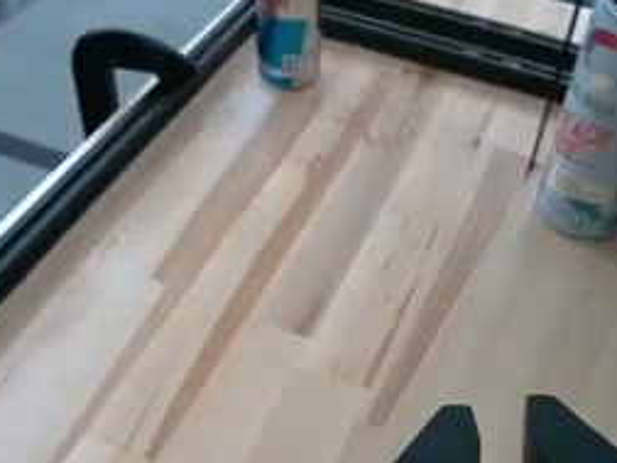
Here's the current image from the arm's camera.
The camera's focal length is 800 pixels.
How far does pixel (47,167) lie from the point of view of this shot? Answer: That's 1.936m.
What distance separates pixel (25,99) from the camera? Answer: 2.146m from the camera.
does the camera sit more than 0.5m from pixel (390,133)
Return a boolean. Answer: True
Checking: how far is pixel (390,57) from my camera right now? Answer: It's about 0.740m away.
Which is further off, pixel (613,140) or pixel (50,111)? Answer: Probably pixel (50,111).
